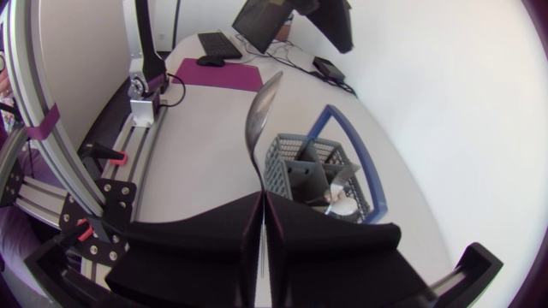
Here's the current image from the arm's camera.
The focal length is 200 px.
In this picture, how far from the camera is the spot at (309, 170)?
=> About 35.8 centimetres.
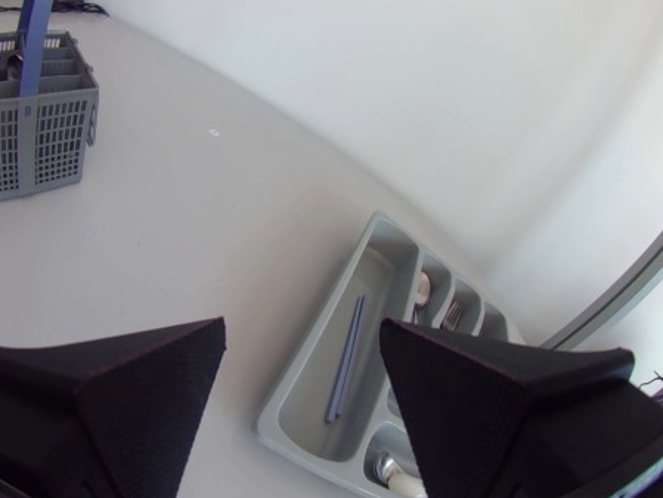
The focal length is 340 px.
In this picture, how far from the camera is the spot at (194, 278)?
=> About 30.7 centimetres.
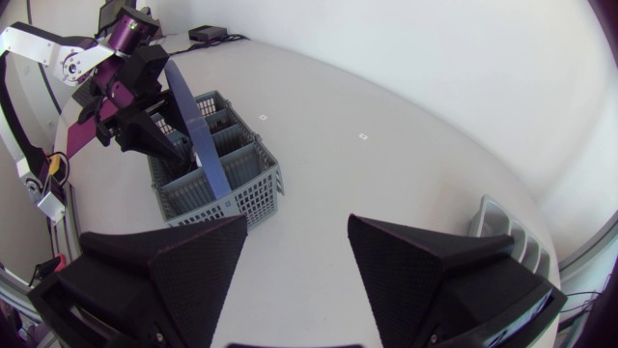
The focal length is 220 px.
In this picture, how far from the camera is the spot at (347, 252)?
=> About 30.5 centimetres.
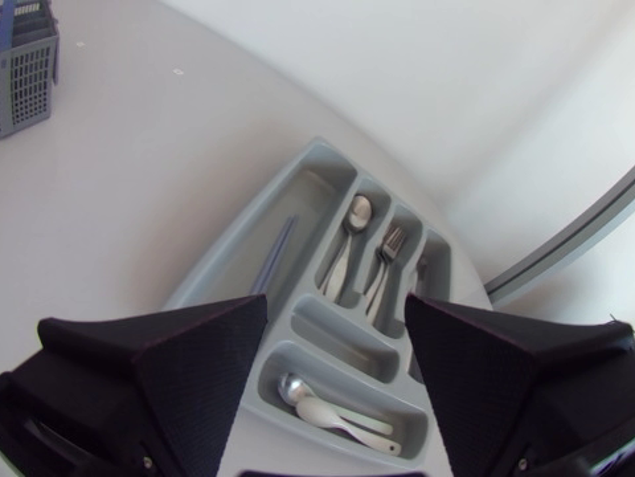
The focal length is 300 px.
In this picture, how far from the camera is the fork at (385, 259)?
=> About 42.6 centimetres.
